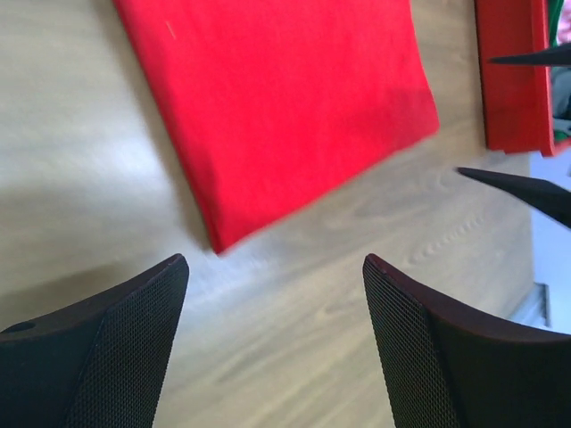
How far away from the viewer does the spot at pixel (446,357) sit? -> About 73 mm.
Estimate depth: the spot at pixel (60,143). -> It's 153 mm away.
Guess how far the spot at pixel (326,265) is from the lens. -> It's about 271 mm away.
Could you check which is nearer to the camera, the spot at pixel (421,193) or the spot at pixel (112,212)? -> The spot at pixel (112,212) is nearer the lens.
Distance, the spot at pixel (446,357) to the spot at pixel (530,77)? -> Best guess: 480 mm.
